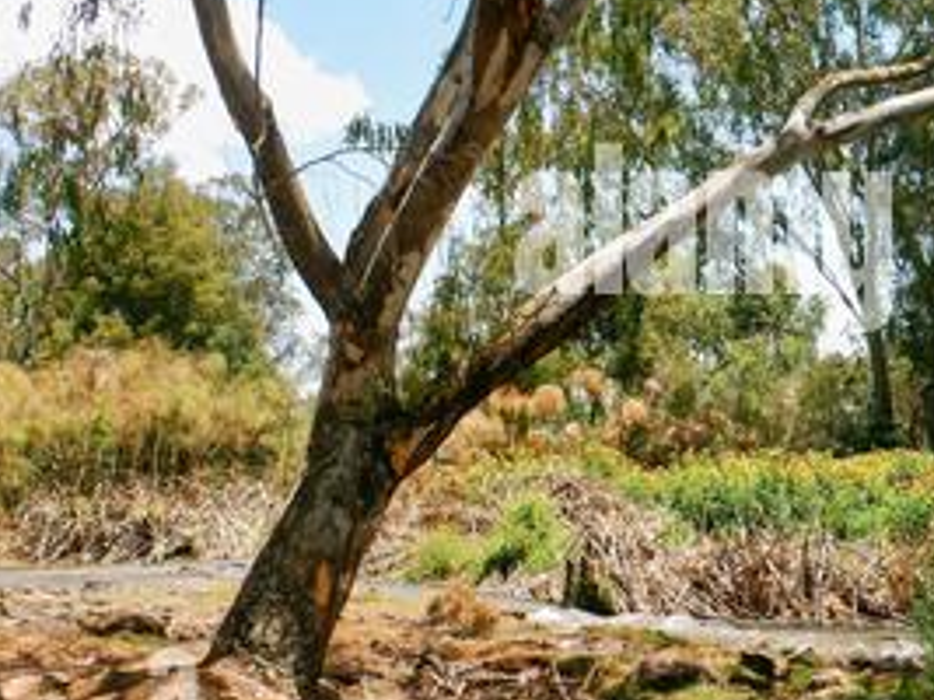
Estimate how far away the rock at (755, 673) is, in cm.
794.5
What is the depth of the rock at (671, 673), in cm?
758.6
